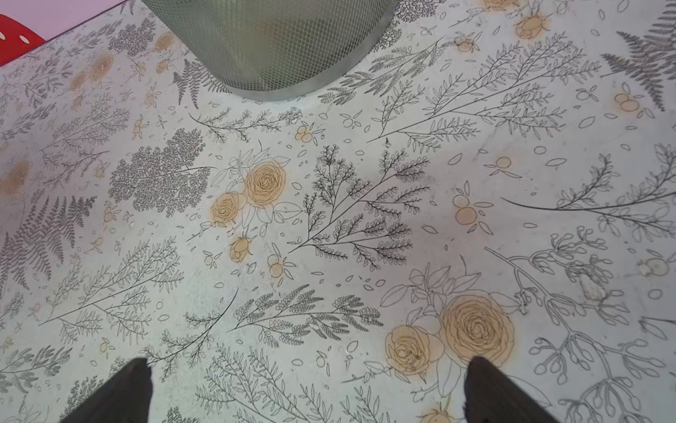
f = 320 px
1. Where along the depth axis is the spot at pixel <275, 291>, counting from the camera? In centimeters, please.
Roughly 24.3 centimeters.
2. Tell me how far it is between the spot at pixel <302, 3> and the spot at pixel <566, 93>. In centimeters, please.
Straight line: 18.9 centimeters.
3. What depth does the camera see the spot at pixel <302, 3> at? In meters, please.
The camera is 0.216 meters from the spot at pixel <302, 3>.
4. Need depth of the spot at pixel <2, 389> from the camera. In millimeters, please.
Maybe 283 millimeters.
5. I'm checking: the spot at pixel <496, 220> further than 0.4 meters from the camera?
no
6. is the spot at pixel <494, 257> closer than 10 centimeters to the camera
no
